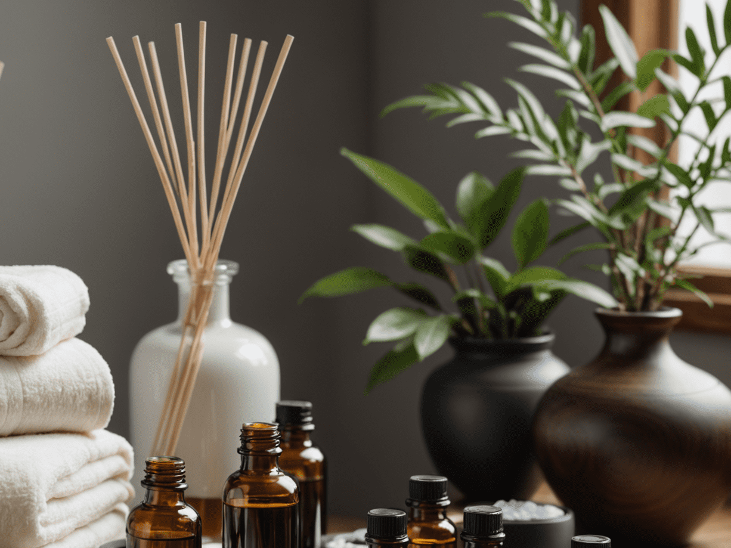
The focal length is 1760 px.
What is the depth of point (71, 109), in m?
1.361
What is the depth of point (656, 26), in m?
1.399
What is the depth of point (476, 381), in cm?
123.1
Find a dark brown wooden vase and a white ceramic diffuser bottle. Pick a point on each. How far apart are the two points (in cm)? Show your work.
Dark brown wooden vase: at (640, 437), depth ≈ 111.0 cm
White ceramic diffuser bottle: at (212, 396), depth ≈ 106.9 cm
Difference across the image ≈ 26.9 cm
Depth difference = 111.0 − 106.9 = 4.1 cm
Distance = √(difference across the image² + depth difference²) = √(26.9² + 4.1²) = 27.2 cm
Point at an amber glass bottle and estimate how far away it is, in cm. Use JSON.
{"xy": [260, 535], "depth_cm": 94.1}
